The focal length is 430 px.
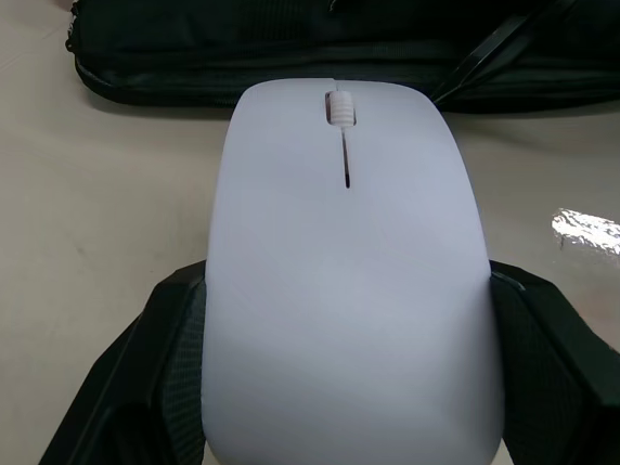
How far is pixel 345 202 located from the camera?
0.088 m

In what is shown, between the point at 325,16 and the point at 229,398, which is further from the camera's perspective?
the point at 325,16

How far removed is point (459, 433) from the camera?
0.237ft

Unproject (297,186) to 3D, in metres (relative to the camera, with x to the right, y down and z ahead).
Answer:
(-0.003, -0.010, 0.090)

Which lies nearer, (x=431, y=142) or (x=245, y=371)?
(x=245, y=371)

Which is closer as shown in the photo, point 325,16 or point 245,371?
point 245,371

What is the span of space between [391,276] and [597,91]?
0.230m

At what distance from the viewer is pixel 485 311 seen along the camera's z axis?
8.0cm

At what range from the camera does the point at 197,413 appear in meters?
0.072

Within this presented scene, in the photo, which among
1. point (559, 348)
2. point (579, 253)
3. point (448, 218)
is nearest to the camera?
point (559, 348)

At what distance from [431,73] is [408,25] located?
0.028m

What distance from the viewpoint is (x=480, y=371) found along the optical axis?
7.5 cm

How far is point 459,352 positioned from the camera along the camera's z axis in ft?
0.246

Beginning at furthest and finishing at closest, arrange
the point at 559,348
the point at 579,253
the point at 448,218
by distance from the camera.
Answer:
the point at 579,253
the point at 448,218
the point at 559,348

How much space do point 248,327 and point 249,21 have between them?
0.212m

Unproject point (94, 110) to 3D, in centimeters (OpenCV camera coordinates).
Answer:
(-13.5, -7.7, 26.3)

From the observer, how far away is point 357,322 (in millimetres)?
74

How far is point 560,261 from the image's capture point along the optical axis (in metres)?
0.188

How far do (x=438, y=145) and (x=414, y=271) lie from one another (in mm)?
36

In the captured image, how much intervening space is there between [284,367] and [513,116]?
224mm

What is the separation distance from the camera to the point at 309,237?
0.083 metres

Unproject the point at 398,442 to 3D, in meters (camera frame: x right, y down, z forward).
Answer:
(0.014, 0.034, 0.070)

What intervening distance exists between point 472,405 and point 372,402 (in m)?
0.018
